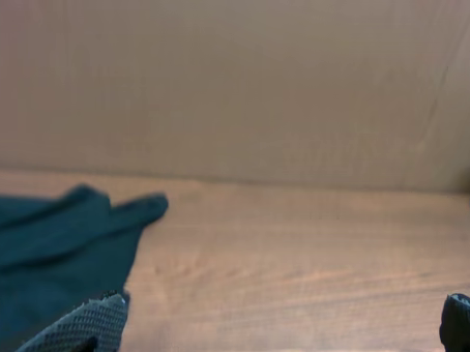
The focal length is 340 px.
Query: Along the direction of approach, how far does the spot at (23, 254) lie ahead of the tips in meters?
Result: 0.247
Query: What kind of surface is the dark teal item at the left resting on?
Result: A light brown wooden surface
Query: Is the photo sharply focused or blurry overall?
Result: Blurry overall
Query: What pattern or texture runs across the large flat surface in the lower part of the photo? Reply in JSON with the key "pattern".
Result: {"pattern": "wood grain"}
